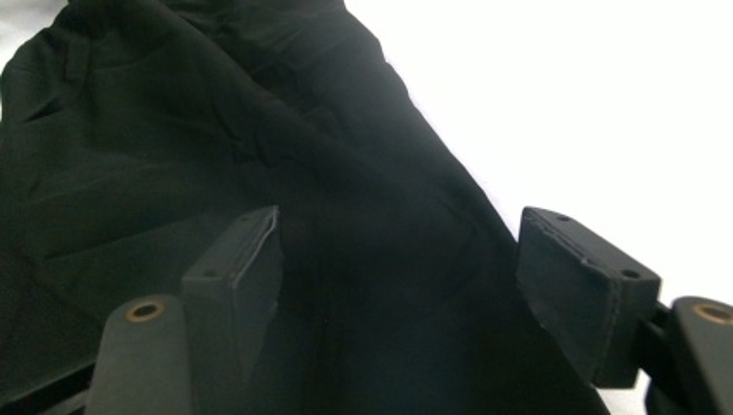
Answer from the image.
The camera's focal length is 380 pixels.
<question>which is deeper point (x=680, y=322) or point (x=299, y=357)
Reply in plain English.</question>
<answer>Point (x=299, y=357) is more distant.</answer>
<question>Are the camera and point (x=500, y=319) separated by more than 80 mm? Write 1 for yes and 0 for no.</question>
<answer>1</answer>
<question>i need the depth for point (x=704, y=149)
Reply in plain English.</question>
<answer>It's about 175 mm away.</answer>
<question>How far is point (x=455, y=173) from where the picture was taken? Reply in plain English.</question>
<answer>Looks like 161 mm.</answer>
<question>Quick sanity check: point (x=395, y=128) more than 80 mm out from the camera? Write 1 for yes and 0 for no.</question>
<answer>1</answer>
